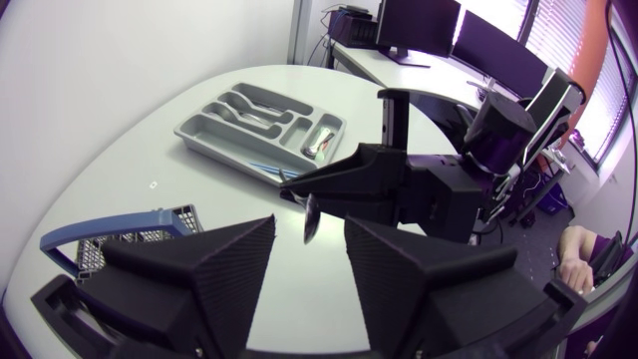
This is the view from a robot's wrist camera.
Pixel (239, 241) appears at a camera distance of 6.4 cm.
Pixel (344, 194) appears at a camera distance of 17.3 cm.
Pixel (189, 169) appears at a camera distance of 46.3 cm.
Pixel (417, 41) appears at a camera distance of 111.1 cm.
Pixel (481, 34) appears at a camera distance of 102.9 cm.
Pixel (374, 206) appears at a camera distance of 16.6 cm.
